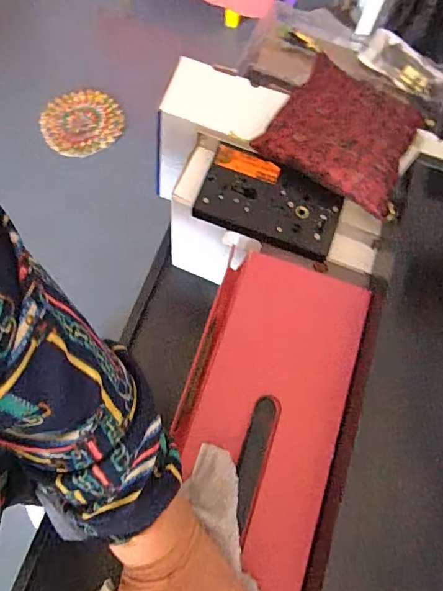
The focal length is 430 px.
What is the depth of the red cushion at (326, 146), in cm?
55.3
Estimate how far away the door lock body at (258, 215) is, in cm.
54.5
